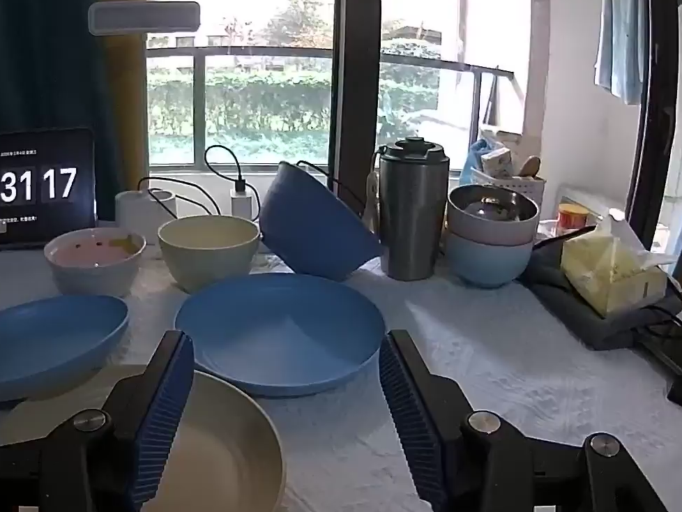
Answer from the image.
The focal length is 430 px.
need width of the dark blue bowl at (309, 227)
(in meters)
Maybe 0.130 m.
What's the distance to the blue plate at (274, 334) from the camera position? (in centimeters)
The depth is 40.2 cm.
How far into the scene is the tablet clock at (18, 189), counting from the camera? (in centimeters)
About 54.8 cm from the camera.
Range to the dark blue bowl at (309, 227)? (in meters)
Roughly 0.453 m from the viewpoint.
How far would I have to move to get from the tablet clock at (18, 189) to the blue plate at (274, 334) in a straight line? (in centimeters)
They're about 44.2 cm apart.
